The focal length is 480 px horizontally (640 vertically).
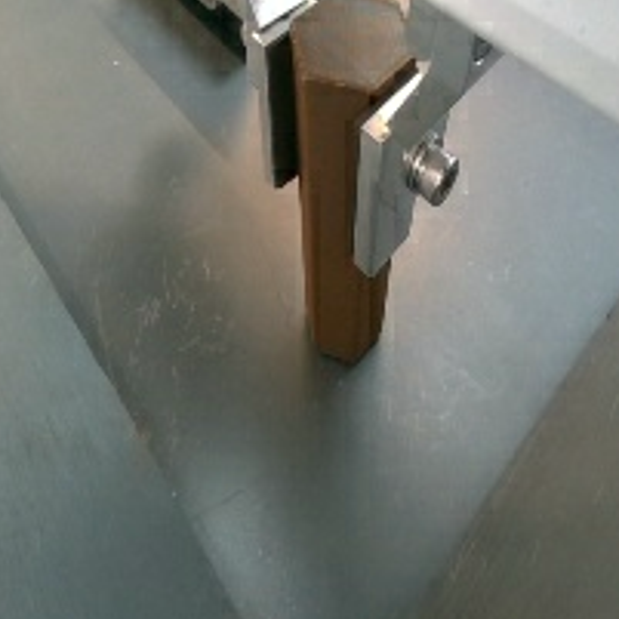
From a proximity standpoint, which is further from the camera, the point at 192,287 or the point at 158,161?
the point at 158,161

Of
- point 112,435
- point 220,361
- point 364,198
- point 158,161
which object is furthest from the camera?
point 158,161

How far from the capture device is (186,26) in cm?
29.0

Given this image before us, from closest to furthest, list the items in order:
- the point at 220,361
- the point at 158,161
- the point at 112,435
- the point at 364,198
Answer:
the point at 364,198, the point at 112,435, the point at 220,361, the point at 158,161

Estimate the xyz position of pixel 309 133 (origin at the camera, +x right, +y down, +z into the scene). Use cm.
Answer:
(0.0, -3.7, 13.3)

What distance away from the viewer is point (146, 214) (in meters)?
0.231

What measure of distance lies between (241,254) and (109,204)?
0.071 metres

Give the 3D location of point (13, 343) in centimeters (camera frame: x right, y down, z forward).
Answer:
(-10.4, 0.9, 16.9)

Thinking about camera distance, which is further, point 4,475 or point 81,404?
point 81,404

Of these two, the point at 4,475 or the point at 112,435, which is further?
the point at 112,435

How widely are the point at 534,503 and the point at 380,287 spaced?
73 mm

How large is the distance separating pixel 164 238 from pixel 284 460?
99 millimetres

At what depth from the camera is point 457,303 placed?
0.676 ft

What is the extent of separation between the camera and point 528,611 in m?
0.129

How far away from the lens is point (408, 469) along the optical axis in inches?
7.03

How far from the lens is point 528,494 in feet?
0.512

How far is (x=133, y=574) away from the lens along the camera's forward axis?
0.139m

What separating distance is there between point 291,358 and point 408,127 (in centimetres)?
10.2

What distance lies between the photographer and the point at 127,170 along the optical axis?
0.798ft

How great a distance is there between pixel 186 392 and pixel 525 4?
16.1 cm

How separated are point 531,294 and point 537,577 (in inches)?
3.95

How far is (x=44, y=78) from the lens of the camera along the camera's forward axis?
27.4 centimetres

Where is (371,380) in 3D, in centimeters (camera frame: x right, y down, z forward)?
(2.5, 2.1, 19.3)
